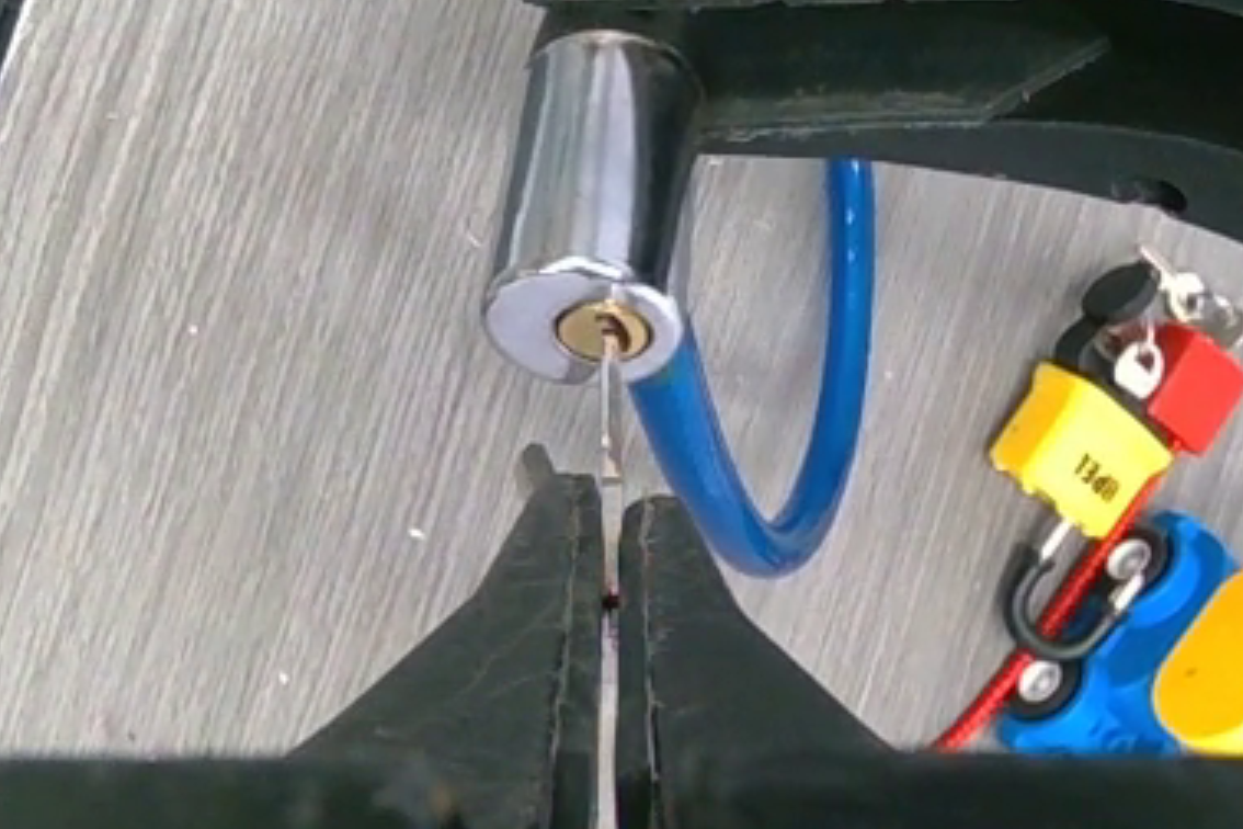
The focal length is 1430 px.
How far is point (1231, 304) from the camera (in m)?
0.469
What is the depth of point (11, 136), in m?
0.320
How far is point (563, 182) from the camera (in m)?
0.171
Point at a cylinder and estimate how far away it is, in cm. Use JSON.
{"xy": [600, 162], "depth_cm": 17.2}
